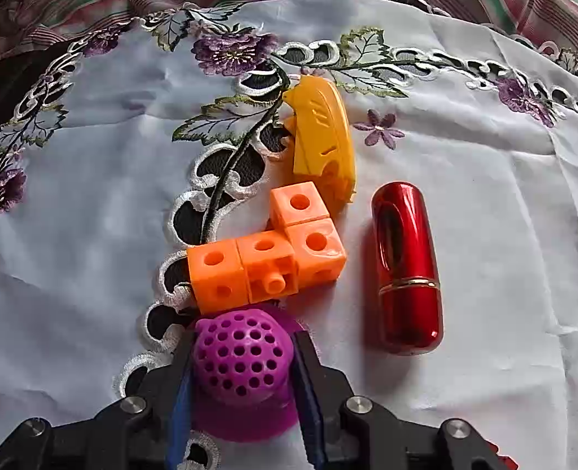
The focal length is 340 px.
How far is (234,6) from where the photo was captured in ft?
0.832

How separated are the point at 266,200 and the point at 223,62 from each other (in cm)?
12.2

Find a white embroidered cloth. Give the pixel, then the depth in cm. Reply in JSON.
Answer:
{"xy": [76, 218], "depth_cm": 15.2}

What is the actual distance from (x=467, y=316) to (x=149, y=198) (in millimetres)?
163

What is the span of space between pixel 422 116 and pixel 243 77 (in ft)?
0.383

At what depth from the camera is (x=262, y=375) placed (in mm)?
97

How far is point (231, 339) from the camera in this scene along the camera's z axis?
3.96 inches

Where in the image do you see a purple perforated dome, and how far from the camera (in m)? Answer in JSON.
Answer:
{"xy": [241, 355], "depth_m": 0.100}

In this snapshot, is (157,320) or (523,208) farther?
(523,208)

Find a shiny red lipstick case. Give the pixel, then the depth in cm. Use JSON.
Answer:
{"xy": [406, 267], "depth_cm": 12.5}

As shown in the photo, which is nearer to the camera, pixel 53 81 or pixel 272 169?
pixel 272 169

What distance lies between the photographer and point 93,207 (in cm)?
15.6

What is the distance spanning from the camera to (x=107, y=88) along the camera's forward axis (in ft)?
0.666

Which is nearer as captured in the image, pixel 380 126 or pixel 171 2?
pixel 380 126

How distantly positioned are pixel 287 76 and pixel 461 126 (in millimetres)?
117

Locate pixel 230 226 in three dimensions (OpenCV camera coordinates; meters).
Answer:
(-0.027, -0.004, 0.154)

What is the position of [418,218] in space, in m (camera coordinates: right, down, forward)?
(0.054, -0.007, 0.135)

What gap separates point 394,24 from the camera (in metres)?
0.239

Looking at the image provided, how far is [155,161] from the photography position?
0.561 ft

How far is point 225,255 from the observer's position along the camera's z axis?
12.5 centimetres
